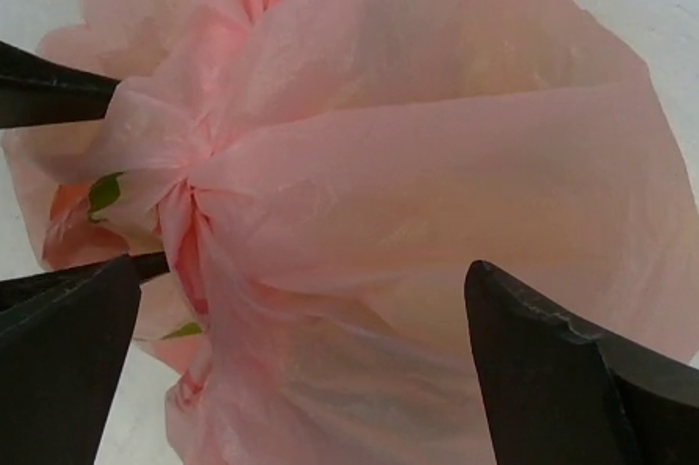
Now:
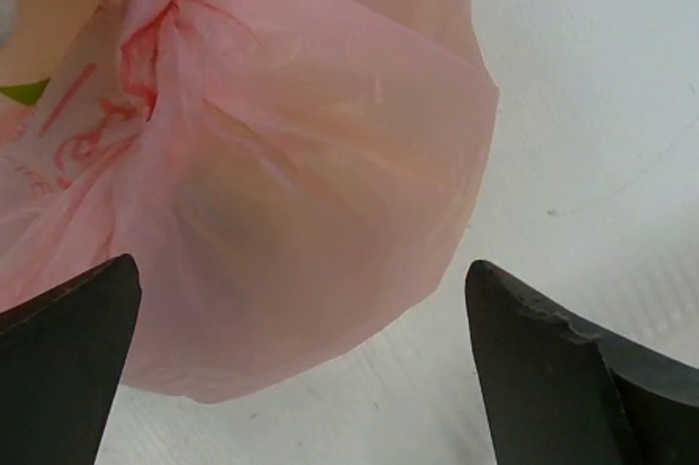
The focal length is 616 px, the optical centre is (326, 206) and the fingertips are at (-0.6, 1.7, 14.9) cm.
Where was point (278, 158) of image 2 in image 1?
[357, 315]
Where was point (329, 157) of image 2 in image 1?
[412, 289]
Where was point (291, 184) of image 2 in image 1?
[382, 333]
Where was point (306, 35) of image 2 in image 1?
[319, 177]
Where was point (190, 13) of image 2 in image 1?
[205, 205]
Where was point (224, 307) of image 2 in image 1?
out of view
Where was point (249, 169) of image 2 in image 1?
[338, 339]
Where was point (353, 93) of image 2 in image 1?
[408, 208]
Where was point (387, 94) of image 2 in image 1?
[454, 189]
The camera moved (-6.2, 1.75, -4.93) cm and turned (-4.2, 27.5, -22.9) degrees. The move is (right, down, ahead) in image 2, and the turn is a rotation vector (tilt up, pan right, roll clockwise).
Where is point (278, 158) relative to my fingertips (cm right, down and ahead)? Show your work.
Match in image 1: (357, 315)
Lens distortion: small
Without the rotation = (357, 315) rotated by (4.2, -27.5, 22.9) degrees = (11, 219)
Shift in x = 11 - 278 = -267 px
Pixels from centre = 11 - 326 = -315 px
Depth = (focal length * move right - pixels from centre * move ahead) / shift = (616 * (-6.2) - (-315) * (-4.93)) / (-267) = (-3819.2 - 1552.95) / (-267) = -5372.15 / (-267) = 20.1 cm
Right of the camera = (x - centre x) * depth / focal length = (278 - 326) * 20.1 / 616 = -1.6 cm
Down from the camera = (y - centre y) * depth / focal length = (158 - 206) * 20.1 / 616 = -1.6 cm
Offset = (right, down, depth) - fingertips = (-1.6, -1.6, 20.1) - (-0.6, 1.7, 14.9) = (-1.0, -3.3, 5.2) cm
Between the fingers? no
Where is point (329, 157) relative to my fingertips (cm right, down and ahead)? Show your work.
Match in image 1: (412, 289)
Lens distortion: small
Without the rotation = (412, 289) rotated by (4.2, -27.5, 22.9) degrees = (83, 214)
Shift in x = 83 - 329 = -246 px
Pixels from centre = 83 - 326 = -243 px
Depth = (focal length * move right - pixels from centre * move ahead) / shift = (616 * (-6.2) - (-243) * (-4.93)) / (-246) = (-3819.2 - 1197.99) / (-246) = -5017.19 / (-246) = 20.4 cm
Right of the camera = (x - centre x) * depth / focal length = (329 - 326) * 20.4 / 616 = 0.1 cm
Down from the camera = (y - centre y) * depth / focal length = (157 - 206) * 20.4 / 616 = -1.6 cm
Offset = (right, down, depth) - fingertips = (0.1, -1.6, 20.4) - (-0.6, 1.7, 14.9) = (0.7, -3.3, 5.5) cm
Between the fingers? no
